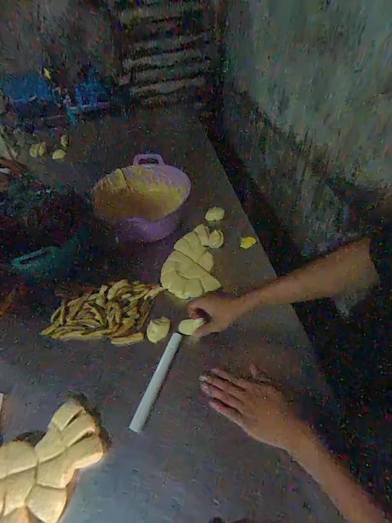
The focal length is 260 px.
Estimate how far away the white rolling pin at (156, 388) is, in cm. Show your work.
Endpoints: (179, 333), (133, 431)
Real size ≈ 21.5 cm
Apparent size = √((179 − 133)² + (431 − 333)²) = 108 px
Distance = focal length × real size ÷ apparent size = 260 × 21.5 ÷ 108 = 51.8 cm
